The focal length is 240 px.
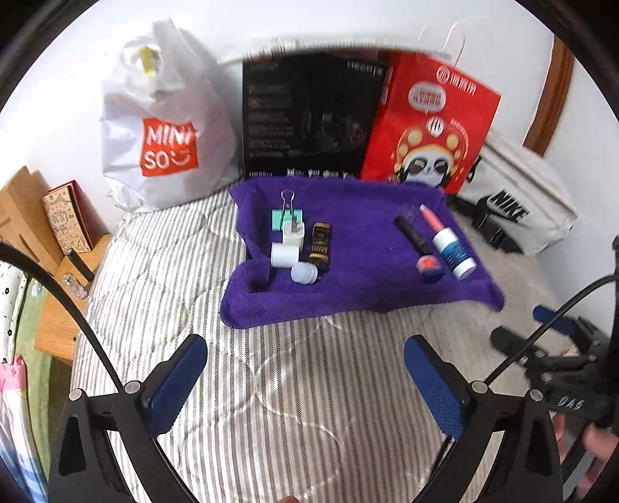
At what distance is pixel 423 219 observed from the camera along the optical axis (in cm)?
37.5

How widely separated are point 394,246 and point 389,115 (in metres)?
0.21

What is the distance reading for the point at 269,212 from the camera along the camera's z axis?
0.33 metres

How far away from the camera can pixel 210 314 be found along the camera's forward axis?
0.25m

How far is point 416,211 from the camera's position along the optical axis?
0.39 meters

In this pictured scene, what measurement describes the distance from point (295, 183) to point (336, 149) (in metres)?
0.10

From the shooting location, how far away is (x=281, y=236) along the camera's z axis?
31.5 cm

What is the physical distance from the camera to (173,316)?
0.24 m

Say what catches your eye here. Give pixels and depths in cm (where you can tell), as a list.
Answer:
- wooden bedside stand (63, 268)
- white Miniso bag (166, 128): 22.4 cm
- purple towel (359, 286)

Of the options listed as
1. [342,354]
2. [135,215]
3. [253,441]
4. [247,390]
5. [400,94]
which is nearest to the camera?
[253,441]

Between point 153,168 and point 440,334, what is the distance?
43.5 centimetres

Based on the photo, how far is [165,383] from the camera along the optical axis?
0.07 m

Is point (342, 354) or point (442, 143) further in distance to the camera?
point (442, 143)

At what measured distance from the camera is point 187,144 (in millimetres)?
242

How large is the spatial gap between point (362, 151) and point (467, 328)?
32.5 cm

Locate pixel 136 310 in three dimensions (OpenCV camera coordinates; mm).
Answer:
(-205, 52, 233)

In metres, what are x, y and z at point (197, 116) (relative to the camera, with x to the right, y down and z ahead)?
(-0.128, -0.181, 0.218)

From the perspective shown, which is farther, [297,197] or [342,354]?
[297,197]
